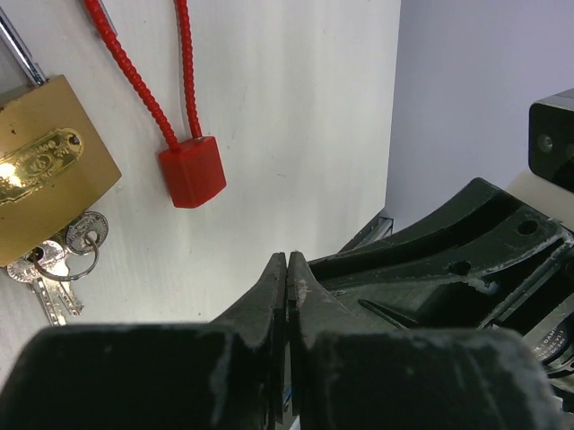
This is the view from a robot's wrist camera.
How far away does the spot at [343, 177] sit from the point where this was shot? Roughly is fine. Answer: Roughly 17 inches from the viewpoint.
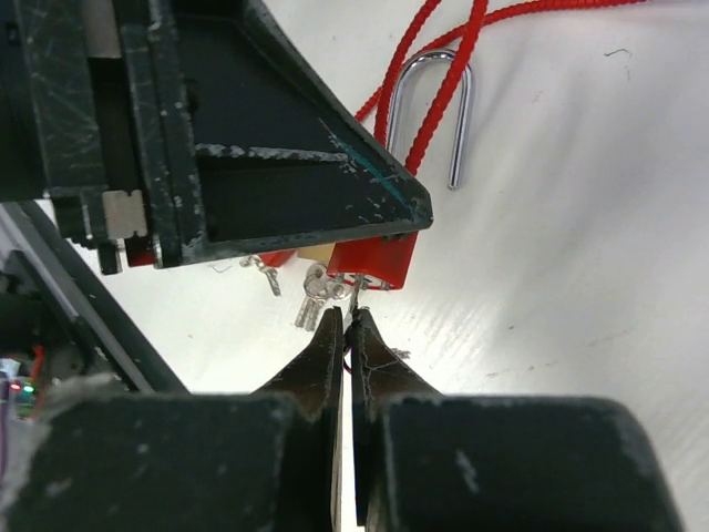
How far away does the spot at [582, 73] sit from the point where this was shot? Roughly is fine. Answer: Roughly 8 inches from the viewpoint.
